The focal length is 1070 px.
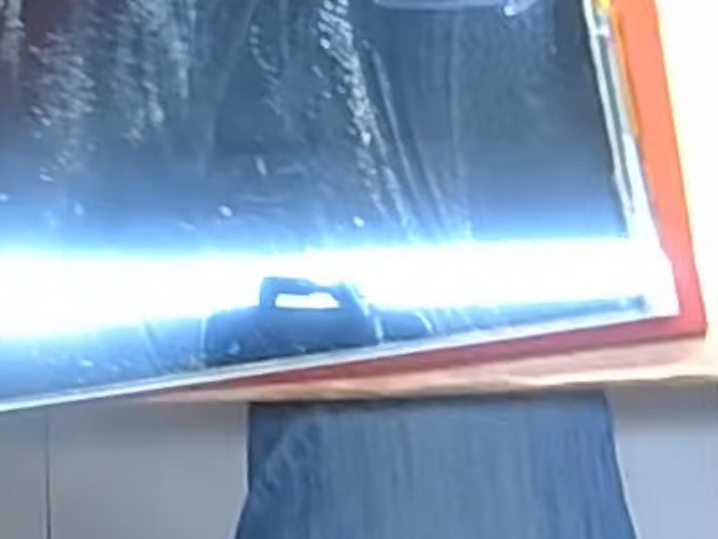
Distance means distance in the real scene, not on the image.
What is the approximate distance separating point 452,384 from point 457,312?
2.2 centimetres

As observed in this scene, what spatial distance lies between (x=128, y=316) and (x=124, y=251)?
0.015 metres

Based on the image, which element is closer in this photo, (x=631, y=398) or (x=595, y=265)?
(x=595, y=265)

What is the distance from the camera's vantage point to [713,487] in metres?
0.972

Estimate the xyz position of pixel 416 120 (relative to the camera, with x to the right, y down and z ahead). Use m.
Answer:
(0.013, -0.035, 0.252)

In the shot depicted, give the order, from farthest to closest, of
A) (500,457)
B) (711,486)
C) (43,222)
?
(711,486)
(500,457)
(43,222)

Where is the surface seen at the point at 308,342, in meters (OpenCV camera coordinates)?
(-0.012, 0.017, 0.246)

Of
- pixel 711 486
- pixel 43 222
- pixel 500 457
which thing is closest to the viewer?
pixel 43 222

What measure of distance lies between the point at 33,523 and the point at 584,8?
0.805 m

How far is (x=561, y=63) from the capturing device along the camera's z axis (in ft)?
0.845

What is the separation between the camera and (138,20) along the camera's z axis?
0.809 feet

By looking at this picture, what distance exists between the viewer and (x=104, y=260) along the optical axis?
0.242 m

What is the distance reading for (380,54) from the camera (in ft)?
0.829

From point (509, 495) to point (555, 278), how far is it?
0.147 m

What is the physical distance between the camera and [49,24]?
245 mm

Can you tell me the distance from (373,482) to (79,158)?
0.187m

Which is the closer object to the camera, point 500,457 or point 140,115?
point 140,115

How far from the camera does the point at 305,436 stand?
400 millimetres

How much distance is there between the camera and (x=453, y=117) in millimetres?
254

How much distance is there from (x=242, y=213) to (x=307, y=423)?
0.551 feet

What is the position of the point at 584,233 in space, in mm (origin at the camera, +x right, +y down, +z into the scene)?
(51, -8, 255)

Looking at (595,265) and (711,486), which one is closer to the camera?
(595,265)

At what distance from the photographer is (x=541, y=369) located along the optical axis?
0.262 m
